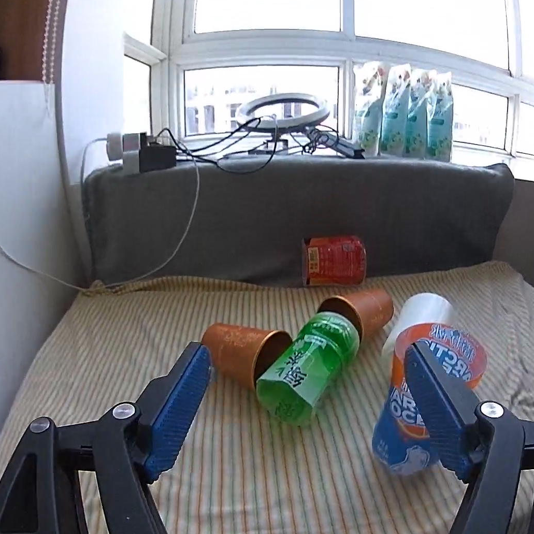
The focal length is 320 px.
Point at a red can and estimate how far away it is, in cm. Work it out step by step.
Location: (333, 259)
Edge pixels: (303, 260), (366, 260)
Size in pixels = 366 - 303 = 63 px
Real size: about 10.0 cm
Depth = focal length * real size / size in pixels = 320 * 10.0 / 63 = 50.8 cm
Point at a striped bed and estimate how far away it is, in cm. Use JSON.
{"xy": [236, 477], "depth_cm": 22.3}
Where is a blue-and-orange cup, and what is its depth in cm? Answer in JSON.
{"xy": [405, 428], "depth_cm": 19.7}
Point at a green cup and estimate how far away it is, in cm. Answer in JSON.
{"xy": [312, 368], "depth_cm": 28.1}
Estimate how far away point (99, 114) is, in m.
0.54
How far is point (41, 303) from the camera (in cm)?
38.5
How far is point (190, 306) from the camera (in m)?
0.46
